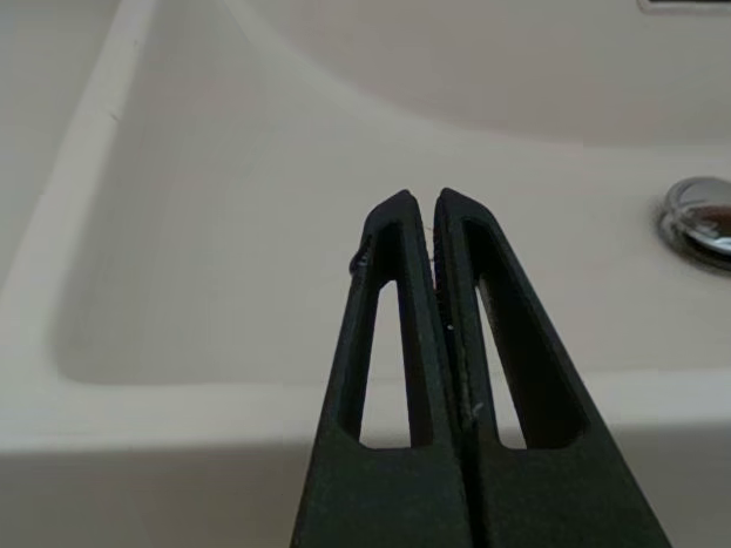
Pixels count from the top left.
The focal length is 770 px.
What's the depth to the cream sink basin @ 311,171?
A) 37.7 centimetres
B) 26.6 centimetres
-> A)
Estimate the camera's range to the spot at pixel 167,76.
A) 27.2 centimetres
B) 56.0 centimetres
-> A)
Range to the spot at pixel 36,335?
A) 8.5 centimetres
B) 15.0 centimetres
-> B)
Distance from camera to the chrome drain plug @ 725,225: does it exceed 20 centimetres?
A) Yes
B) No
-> A)
